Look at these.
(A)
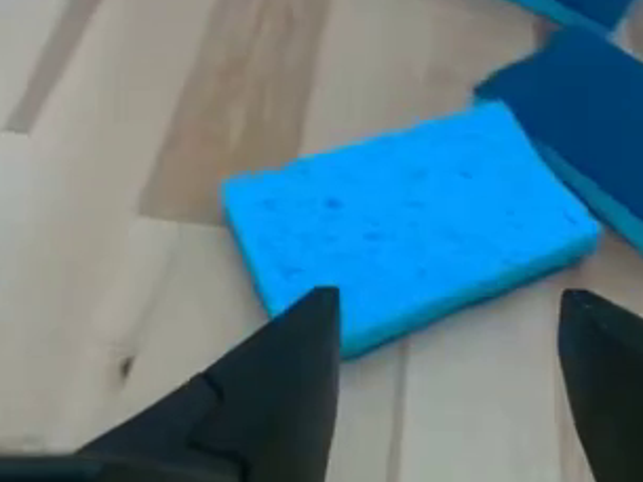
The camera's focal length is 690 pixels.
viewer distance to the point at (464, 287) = 20.3 centimetres
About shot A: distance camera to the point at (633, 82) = 25.4 centimetres
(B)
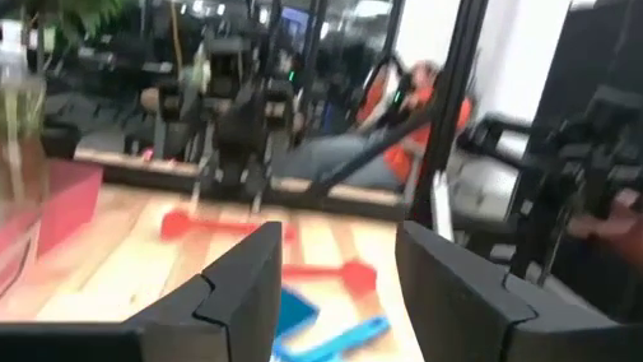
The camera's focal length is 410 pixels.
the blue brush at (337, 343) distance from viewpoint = 39.7 centimetres
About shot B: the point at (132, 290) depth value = 42.9 centimetres
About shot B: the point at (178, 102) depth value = 55.0 centimetres
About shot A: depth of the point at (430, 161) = 22.8 centimetres
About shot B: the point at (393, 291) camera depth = 53.1 centimetres
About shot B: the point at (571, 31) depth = 258.3 centimetres
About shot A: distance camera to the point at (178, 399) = 7.2 centimetres
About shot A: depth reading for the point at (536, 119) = 24.5 centimetres
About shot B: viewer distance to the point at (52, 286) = 40.8 centimetres
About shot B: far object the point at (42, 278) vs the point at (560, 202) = the point at (560, 202)
